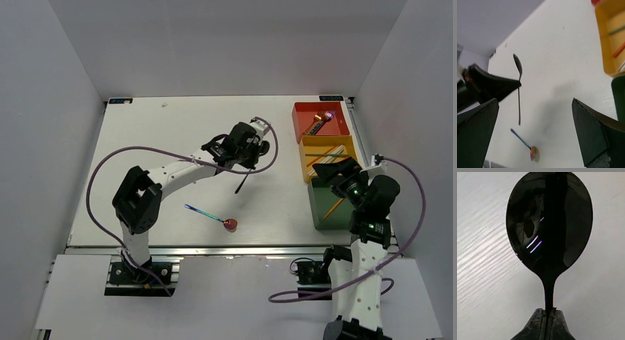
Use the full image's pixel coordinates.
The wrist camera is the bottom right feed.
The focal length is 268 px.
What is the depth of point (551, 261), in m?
0.13
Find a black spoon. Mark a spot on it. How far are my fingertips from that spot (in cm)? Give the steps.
Where the fingertips would meet: pixel (549, 315), depth ≈ 14.9 cm
Black spoon: pixel (549, 222), depth ≈ 11.9 cm
Forward = object depth − fingertip depth = 11.9 − 14.9 = -3.0 cm
Right of the fingertips ≈ 0.1 cm
Down from the fingertips ≈ -4.5 cm
Total distance = √(forward² + right² + down²) = √((-3.0)² + 0.1² + (-4.5)²) = 5.4 cm
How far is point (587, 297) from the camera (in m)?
0.29
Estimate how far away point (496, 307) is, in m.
0.27
